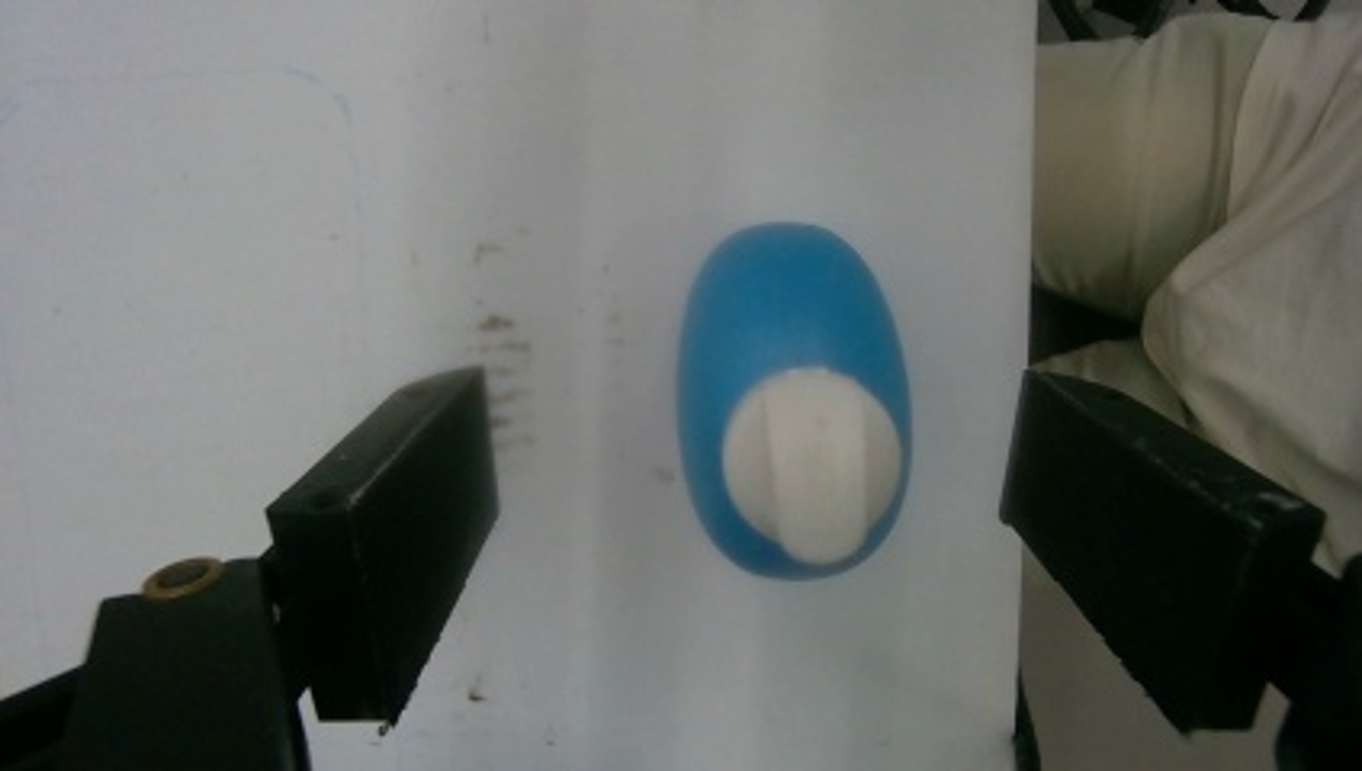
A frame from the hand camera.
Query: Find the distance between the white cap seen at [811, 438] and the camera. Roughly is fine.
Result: The depth is 5 inches.
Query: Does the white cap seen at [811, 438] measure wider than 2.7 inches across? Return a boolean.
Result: False
